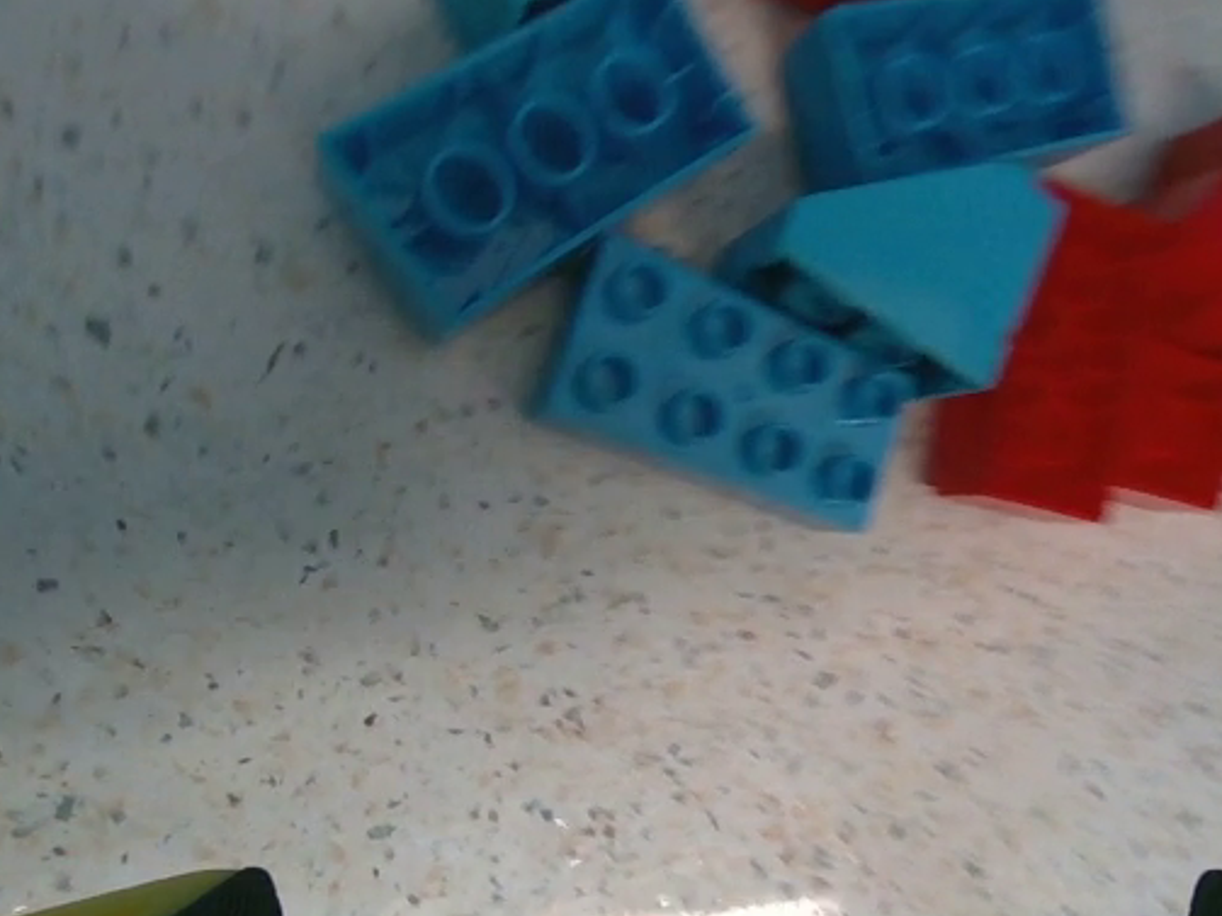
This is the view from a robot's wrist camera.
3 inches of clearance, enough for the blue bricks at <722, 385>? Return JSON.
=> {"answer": true}
